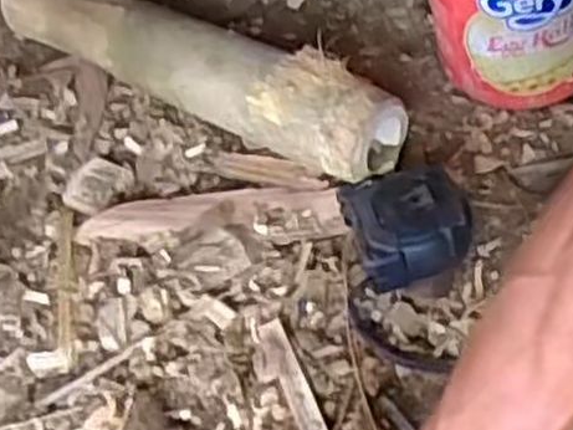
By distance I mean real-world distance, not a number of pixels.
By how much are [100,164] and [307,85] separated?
180 mm

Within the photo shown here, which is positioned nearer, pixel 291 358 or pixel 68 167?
pixel 291 358

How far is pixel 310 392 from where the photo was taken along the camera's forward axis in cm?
62.0

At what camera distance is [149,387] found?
2.106ft

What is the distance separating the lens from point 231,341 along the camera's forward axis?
0.65 meters

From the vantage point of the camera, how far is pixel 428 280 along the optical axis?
0.64 m

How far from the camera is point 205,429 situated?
0.64 metres

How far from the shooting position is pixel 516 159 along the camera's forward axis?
70.4 cm

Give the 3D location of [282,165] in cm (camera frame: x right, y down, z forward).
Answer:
(-0.2, -3.7, 72.0)

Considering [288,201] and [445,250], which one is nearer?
[445,250]

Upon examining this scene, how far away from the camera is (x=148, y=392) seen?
64.0cm

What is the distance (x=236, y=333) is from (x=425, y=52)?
0.28 m

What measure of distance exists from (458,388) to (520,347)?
3.6 centimetres

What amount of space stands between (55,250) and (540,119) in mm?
372

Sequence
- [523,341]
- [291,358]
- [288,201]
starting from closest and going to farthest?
[523,341]
[291,358]
[288,201]

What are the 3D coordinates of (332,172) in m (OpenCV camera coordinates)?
(0.033, -0.031, 0.675)

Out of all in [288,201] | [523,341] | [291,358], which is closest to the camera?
[523,341]

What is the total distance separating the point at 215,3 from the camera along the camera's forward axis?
83.1 centimetres

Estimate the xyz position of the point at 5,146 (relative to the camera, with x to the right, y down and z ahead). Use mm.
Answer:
(-220, -56, 789)

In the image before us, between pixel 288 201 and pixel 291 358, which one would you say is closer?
pixel 291 358

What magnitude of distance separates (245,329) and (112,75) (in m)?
0.25

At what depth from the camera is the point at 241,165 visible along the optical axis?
731 mm

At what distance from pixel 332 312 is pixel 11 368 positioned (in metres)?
0.21
